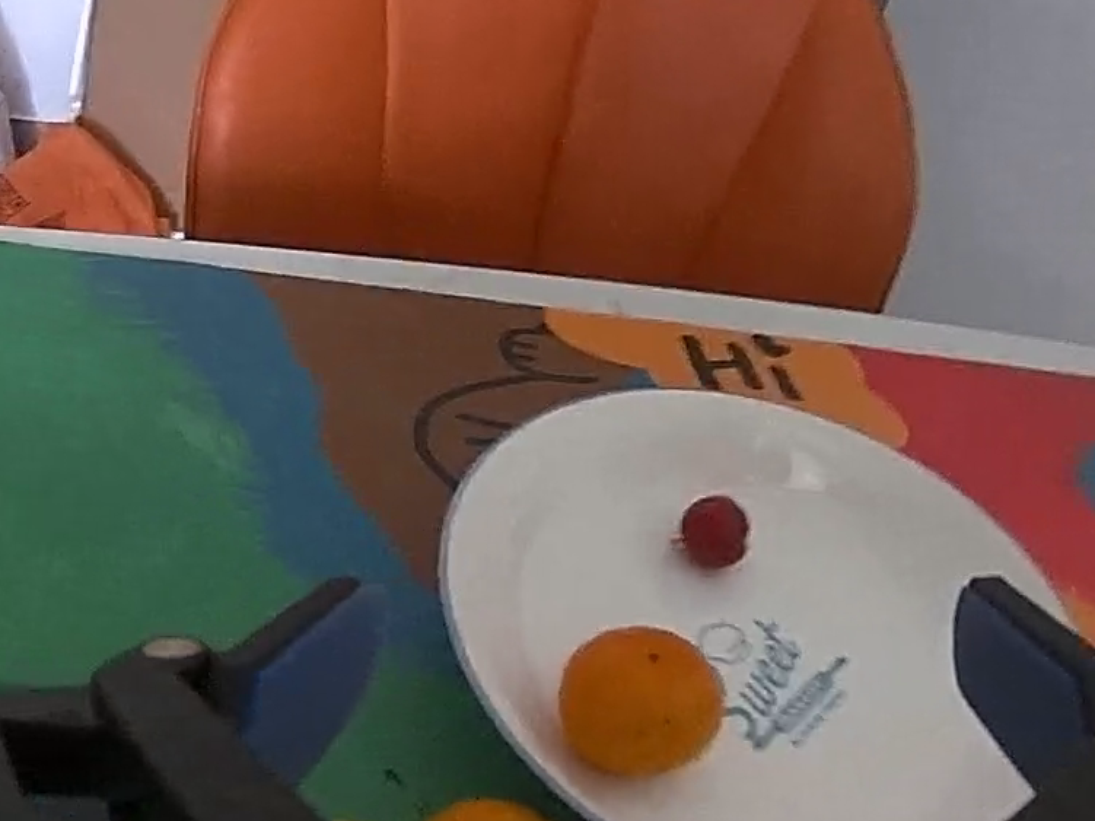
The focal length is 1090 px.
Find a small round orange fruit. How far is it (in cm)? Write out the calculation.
Position in the image: (637, 690)
Edges: (559, 701), (723, 701)
Apparent size = 723 − 559 = 164 px
True size ≈ 4.3 cm
Distance = focal length × true size / apparent size = 1090 × 4.3 / 164 = 28.6 cm
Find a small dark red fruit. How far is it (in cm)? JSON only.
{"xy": [710, 532], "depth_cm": 34.8}
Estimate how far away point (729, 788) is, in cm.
28.1
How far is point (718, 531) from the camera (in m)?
0.348
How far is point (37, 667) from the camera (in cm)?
25.0
